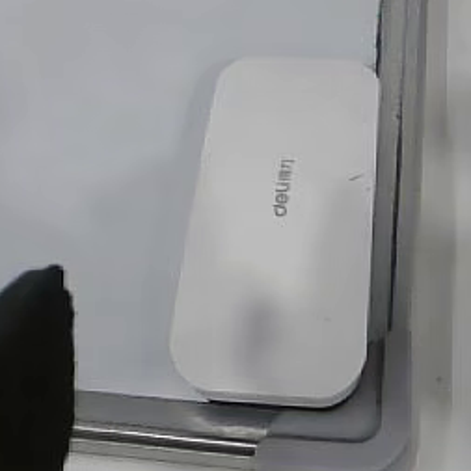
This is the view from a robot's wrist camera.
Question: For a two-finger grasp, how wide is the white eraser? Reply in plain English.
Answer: It's about 6.3 cm across.

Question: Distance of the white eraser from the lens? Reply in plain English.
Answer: About 31.0 cm.

